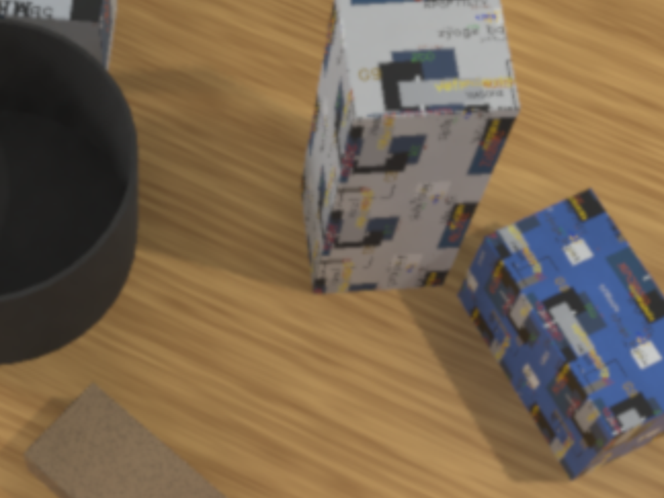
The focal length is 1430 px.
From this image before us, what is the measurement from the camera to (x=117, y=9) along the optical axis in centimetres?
88.8

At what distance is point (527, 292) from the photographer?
0.745 metres

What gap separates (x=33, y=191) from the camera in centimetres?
82.5

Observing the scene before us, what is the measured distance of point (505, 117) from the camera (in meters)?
0.657

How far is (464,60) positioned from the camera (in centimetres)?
65.9

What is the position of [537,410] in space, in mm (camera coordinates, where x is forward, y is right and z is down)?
(789, 111, 88)

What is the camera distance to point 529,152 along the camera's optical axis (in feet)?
2.864

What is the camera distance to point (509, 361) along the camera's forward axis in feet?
2.616

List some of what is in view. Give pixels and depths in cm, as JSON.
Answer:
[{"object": "box", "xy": [119, 478], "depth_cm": 73.0}]

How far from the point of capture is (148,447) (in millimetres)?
739

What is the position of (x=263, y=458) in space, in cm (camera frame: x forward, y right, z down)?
(77.6, -3.7, 11.4)
